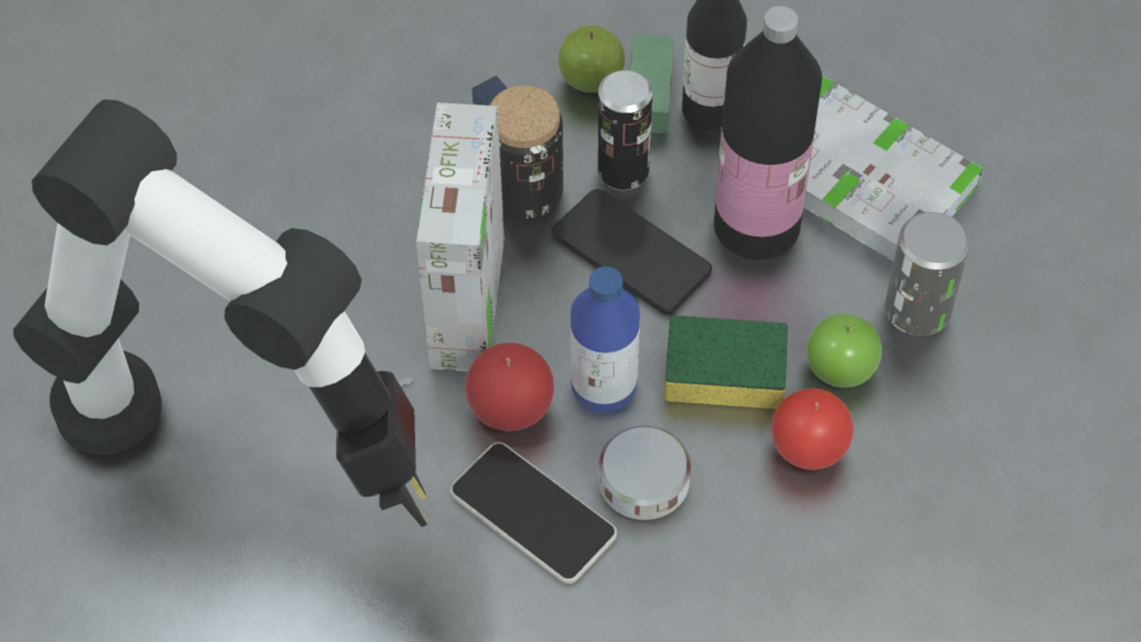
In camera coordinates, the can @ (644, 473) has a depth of 1.96 meters.
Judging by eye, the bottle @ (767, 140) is 1.97 meters from the camera.
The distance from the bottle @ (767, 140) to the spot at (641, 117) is 0.16 meters.
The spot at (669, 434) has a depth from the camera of 1.98 meters.
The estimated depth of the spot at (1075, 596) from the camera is 1.93 meters.
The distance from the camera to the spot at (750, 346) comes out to 2.03 meters.
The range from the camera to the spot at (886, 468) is 2.00 meters.
